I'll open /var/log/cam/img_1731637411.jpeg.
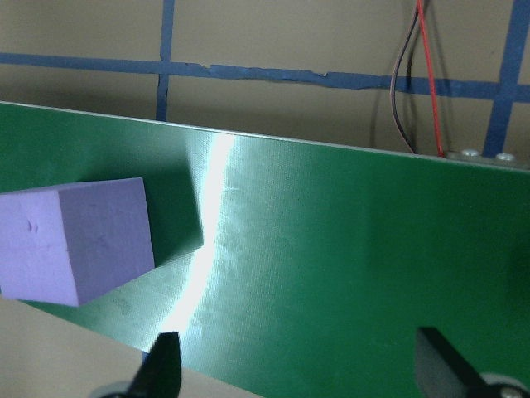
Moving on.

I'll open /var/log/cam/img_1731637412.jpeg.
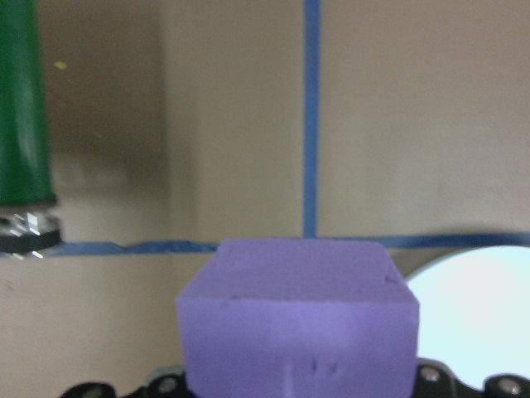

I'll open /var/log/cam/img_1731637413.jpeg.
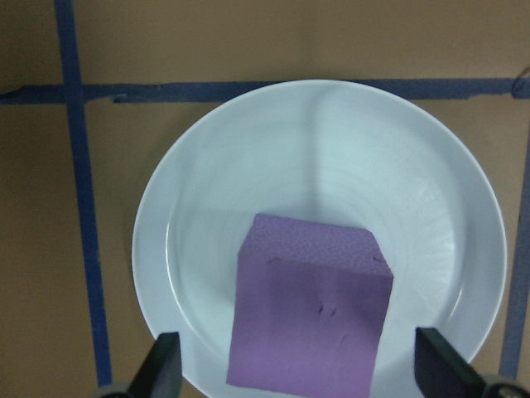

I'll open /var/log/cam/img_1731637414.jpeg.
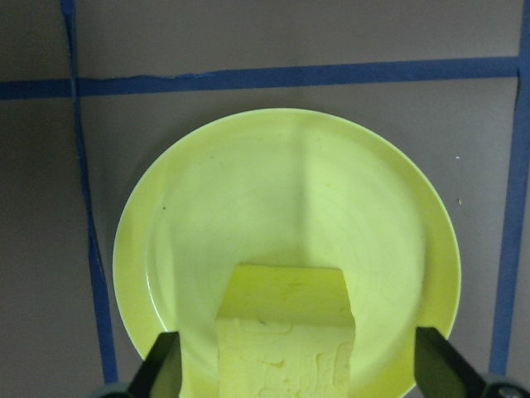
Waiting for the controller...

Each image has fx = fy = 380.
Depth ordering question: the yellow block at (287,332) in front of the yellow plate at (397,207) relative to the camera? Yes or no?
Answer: yes
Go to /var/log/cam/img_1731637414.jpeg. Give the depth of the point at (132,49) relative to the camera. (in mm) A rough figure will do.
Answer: 222
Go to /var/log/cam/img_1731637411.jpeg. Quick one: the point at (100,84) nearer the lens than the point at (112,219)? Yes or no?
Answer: no
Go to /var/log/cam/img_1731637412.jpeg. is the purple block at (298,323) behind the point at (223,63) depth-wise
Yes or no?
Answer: no
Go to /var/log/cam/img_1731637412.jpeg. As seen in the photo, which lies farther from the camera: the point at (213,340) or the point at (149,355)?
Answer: point at (149,355)
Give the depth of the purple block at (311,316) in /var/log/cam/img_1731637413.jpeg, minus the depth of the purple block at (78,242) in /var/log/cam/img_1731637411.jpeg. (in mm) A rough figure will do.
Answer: -38
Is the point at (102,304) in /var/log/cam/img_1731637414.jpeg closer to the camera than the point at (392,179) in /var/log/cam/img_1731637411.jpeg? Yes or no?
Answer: no
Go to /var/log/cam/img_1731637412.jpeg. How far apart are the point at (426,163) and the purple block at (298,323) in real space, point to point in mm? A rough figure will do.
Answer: 173
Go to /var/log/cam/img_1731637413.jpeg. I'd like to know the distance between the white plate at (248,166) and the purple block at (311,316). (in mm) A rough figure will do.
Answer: 87
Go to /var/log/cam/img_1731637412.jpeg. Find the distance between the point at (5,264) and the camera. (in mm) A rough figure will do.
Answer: 253
